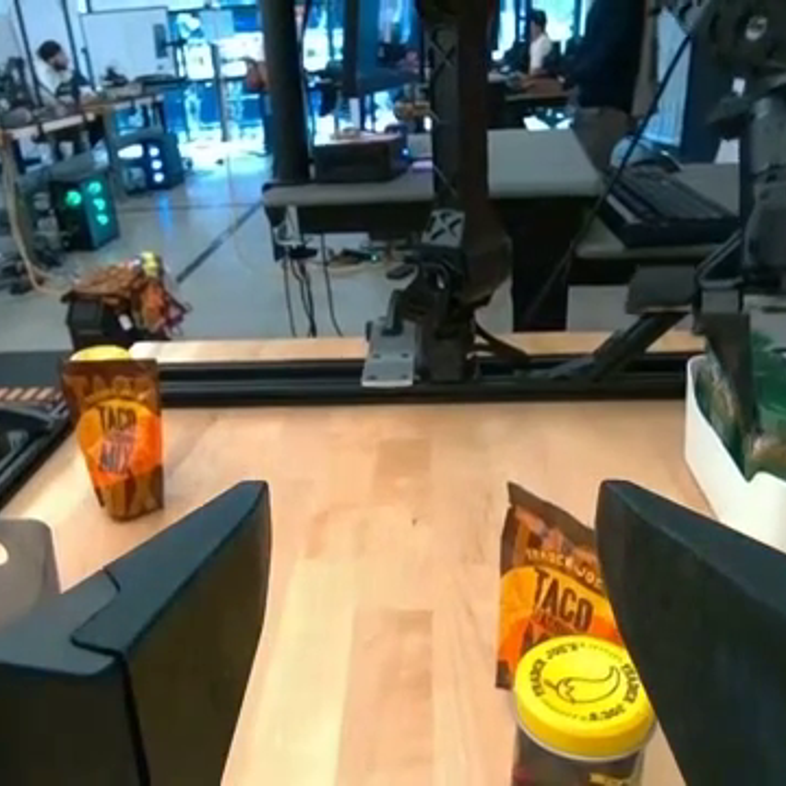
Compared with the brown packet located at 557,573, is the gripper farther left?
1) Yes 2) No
1) Yes
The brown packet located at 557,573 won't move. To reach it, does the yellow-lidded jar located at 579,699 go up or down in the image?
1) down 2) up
2) up
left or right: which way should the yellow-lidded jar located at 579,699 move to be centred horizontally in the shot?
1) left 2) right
1) left
